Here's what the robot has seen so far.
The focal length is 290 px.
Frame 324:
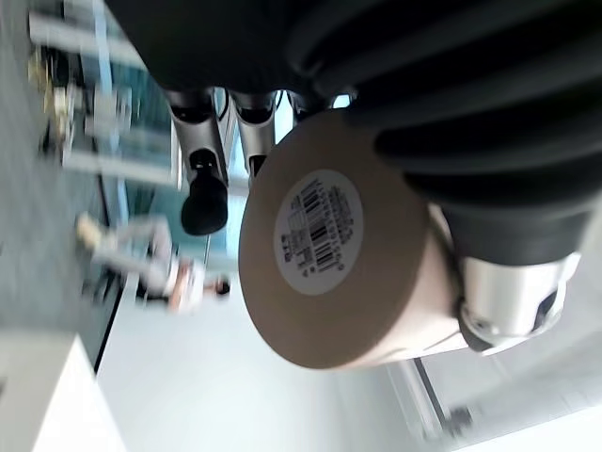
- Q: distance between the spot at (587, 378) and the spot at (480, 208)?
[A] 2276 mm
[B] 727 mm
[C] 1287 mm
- A
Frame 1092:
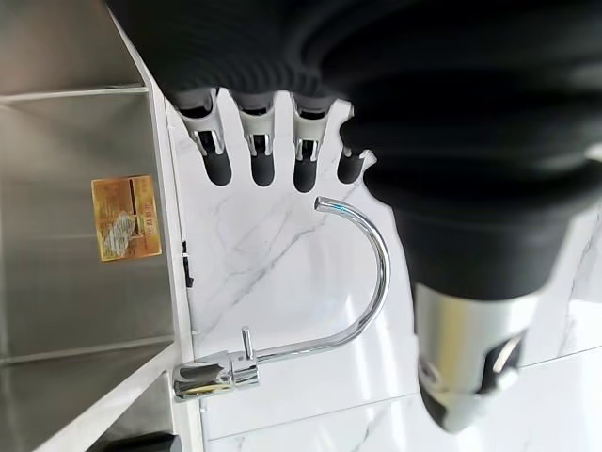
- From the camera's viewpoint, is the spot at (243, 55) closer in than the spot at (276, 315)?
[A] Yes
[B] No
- A
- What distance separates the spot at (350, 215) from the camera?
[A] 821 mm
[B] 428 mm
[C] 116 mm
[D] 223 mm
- B
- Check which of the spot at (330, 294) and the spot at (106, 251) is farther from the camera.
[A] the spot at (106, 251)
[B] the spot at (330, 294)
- B
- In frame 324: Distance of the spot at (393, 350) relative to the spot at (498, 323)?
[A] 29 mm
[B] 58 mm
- A
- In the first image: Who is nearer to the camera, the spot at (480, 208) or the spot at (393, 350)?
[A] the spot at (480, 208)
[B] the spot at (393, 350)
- A
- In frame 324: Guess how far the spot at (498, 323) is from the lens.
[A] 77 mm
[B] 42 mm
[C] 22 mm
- A
